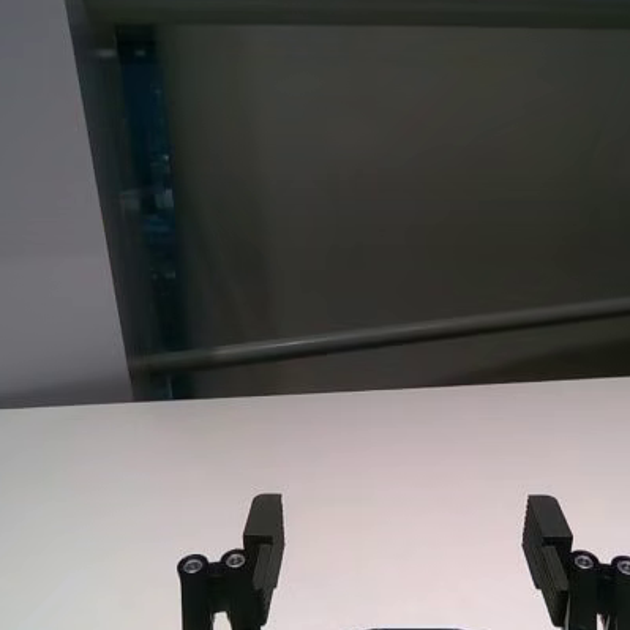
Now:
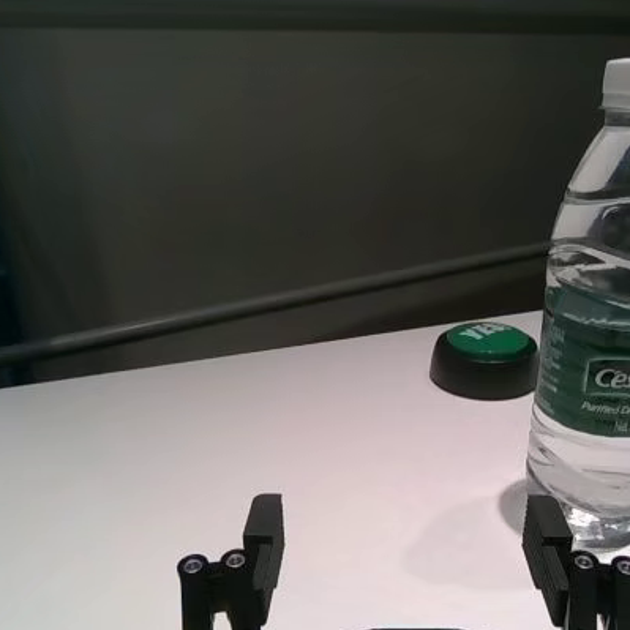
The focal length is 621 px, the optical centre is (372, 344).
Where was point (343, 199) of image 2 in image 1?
[526, 222]
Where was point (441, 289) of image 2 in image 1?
[626, 329]
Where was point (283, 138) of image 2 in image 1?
[467, 152]
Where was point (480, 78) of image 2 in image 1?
out of view
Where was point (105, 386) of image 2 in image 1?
[267, 409]
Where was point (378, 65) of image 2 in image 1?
[579, 75]
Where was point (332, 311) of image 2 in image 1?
[501, 344]
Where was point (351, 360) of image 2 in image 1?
[551, 409]
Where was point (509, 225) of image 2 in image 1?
out of view
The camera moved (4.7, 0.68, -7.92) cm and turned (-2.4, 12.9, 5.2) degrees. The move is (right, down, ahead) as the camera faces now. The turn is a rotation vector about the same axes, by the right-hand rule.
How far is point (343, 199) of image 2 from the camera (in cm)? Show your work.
In image 1: (526, 222)
Lens distortion: small
Without the rotation = (526, 222) rotated by (2.4, -12.9, -5.2) degrees = (372, 191)
Disparity in x = 372 - 343 = 29 px
Pixels from centre = 372 - 372 = 0 px
Depth = (focal length * move right - pixels from centre * move ahead) / disparity = (621 * 4.7 - 0 * (-7.92)) / 29 = (2918.7 - 0) / 29 = 2918.7 / 29 = 100.6 cm
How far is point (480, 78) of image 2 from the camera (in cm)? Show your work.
In image 1: out of view, so can't triangulate
Estimated depth ≈ 106.0 cm
